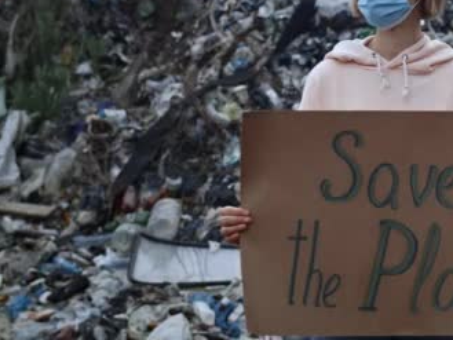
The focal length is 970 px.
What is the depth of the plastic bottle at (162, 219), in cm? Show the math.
Edges: (172, 198), (158, 239)
Actual size ≈ 20.0 cm
Size in pixels = sqrt((172 - 158)^2 + (239 - 198)^2) = 43 px
Depth = focal length * actual size / size in pixels = 970 * 20.0 / 43 = 451.2 cm
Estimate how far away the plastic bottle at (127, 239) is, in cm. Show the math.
Edges: (131, 222), (115, 251)
Actual size ≈ 14.8 cm
Size in pixels = sqrt((131 - 115)^2 + (251 - 222)^2) = 33 px
Depth = focal length * actual size / size in pixels = 970 * 14.8 / 33 = 435.0 cm
